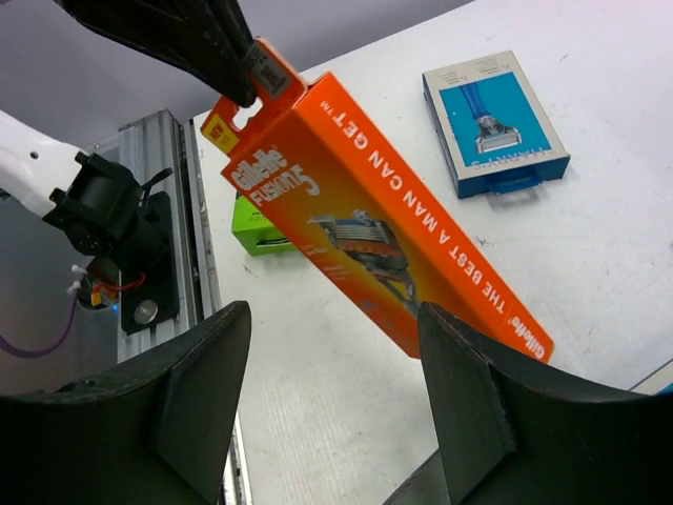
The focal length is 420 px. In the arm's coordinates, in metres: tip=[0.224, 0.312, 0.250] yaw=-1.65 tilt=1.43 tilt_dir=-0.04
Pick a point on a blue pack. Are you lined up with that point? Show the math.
Blue pack: pixel (498, 139)
Spot straight below the gripper: (403, 422)
Offset right in the picture ≈ 0.131 m
Offset up in the picture ≈ 0.278 m
Picture right, in the arm's axes = (cos(yaw), sin(yaw)) = (cos(-1.65), sin(-1.65)) = (-0.079, -0.997)
Picture up, in the arm's axes = (-sin(yaw), cos(yaw)) = (0.997, -0.079)
Move = offset right × picture right + offset up × picture up = 0.131 × (-0.079, -0.997) + 0.278 × (0.997, -0.079) = (0.267, -0.153) m
Goal = tip + move = (0.224, 0.312) + (0.267, -0.153) = (0.491, 0.159) m
Length of the move = √(0.267² + (-0.153)²) = 0.308 m
Lined up (within 0.02 m)? 0.308 ≥ 0.02, so no
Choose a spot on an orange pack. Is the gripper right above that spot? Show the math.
Orange pack: pixel (311, 162)
Spot straight below the gripper: (403, 422)
Offset right in the picture ≈ -0.004 m
Offset up in the picture ≈ 0.058 m
Picture right, in the arm's axes = (cos(yaw), sin(yaw)) = (cos(-1.65), sin(-1.65)) = (-0.079, -0.997)
Picture up, in the arm's axes = (-sin(yaw), cos(yaw)) = (0.997, -0.079)
Move = offset right × picture right + offset up × picture up = -0.004 × (-0.079, -0.997) + 0.058 × (0.997, -0.079) = (0.058, -0.001) m
Goal = tip + move = (0.224, 0.312) + (0.058, -0.001) = (0.282, 0.311) m
Length of the move = √(0.058² + (-0.001)²) = 0.058 m
Lined up (within 0.02 m)? 0.058 ≥ 0.02, so no
